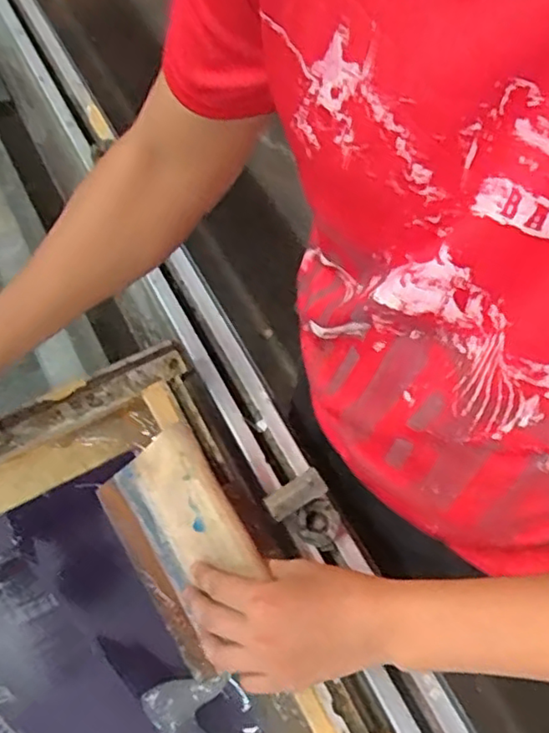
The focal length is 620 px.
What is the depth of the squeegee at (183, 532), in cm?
51.8
